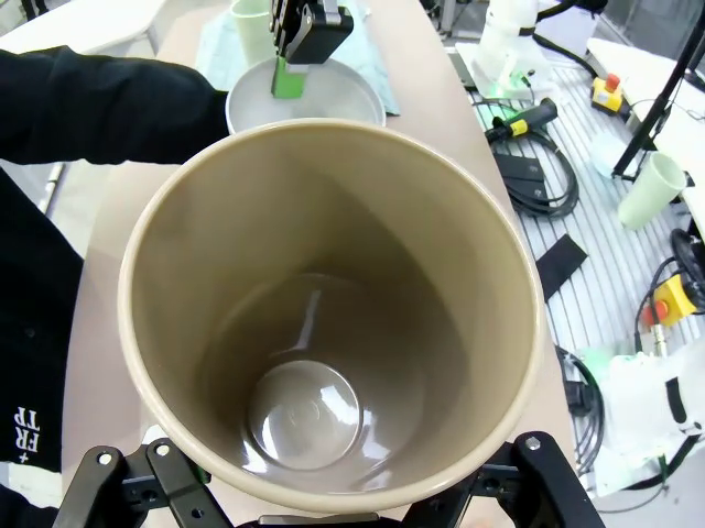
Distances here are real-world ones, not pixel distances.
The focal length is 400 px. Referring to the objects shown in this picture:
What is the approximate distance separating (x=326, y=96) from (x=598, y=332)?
1.869ft

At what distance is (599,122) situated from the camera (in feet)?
2.622

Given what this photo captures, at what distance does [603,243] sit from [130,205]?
81.2 centimetres

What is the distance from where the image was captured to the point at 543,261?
0.616m

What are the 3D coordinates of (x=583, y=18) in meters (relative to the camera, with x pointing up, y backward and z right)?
(1.462, -1.663, 1.374)

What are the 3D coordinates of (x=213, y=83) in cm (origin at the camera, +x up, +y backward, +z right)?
(32.8, -61.4, -22.7)

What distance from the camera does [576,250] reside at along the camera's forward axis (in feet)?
2.042

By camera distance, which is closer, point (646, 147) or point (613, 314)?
point (613, 314)

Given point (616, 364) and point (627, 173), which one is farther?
point (627, 173)

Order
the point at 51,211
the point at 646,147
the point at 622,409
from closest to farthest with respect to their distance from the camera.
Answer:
the point at 622,409 < the point at 646,147 < the point at 51,211

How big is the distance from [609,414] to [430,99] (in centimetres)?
56.3

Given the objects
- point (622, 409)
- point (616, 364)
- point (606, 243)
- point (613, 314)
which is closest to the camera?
point (622, 409)

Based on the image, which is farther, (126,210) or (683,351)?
(126,210)

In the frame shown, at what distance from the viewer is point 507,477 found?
8.8 centimetres

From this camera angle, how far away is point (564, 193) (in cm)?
69.7

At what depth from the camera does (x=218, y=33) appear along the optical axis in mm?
701

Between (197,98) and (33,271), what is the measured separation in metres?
0.287

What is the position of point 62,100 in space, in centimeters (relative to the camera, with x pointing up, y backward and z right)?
(17.1, -30.1, -28.0)

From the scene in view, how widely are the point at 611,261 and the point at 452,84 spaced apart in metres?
0.437

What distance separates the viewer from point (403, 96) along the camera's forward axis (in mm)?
611

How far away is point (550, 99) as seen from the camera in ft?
2.483

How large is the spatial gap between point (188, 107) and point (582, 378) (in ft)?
2.042

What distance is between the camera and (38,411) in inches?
14.04
